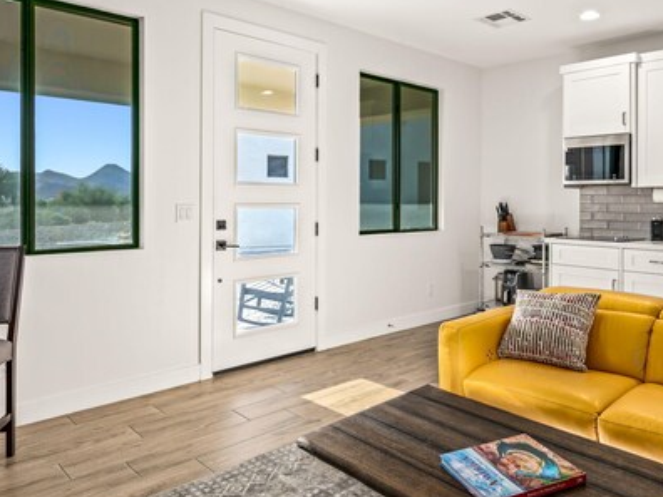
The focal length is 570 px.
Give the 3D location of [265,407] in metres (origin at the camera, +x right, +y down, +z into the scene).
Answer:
(-0.38, 0.93, 3.51)

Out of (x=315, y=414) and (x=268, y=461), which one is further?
(x=315, y=414)

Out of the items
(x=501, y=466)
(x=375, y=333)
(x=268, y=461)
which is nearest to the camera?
(x=501, y=466)

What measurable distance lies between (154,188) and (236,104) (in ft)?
2.83

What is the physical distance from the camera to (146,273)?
376 cm

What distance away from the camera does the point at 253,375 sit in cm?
413

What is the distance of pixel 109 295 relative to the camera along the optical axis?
361 centimetres

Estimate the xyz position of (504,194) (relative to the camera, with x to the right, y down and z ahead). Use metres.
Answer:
(1.87, -0.58, 5.96)

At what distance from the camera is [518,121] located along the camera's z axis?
5764mm

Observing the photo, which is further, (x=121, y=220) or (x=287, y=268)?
(x=287, y=268)

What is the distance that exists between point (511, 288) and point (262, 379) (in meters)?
2.68

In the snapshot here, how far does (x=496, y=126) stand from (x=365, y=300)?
8.10ft

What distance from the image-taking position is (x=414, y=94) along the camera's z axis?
217 inches

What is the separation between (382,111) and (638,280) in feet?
8.67

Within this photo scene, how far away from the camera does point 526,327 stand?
281 centimetres

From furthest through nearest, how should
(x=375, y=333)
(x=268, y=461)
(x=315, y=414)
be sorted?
(x=375, y=333), (x=315, y=414), (x=268, y=461)

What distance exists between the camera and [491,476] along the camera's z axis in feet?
5.25

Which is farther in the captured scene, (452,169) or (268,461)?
(452,169)

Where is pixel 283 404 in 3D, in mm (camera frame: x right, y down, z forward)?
(-275, 928, 3551)

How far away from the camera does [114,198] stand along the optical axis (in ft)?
12.0

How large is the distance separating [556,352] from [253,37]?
118 inches

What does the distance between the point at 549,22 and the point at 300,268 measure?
2883 mm

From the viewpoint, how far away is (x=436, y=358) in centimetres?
446
